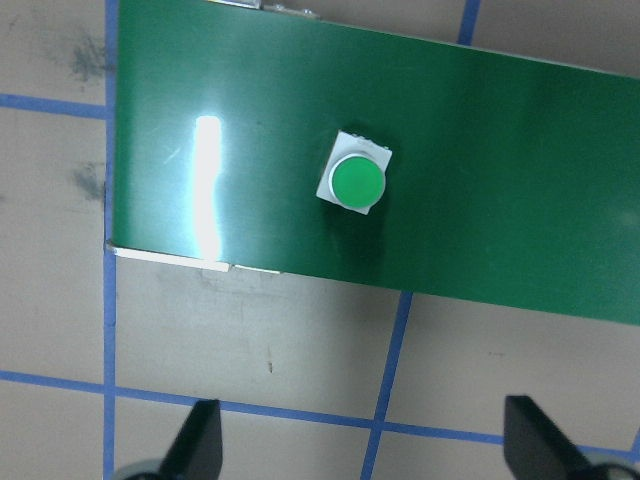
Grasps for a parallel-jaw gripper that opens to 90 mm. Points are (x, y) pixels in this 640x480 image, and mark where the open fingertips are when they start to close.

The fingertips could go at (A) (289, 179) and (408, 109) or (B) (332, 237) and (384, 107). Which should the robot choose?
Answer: B

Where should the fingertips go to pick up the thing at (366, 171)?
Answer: [[317, 153], [398, 193]]

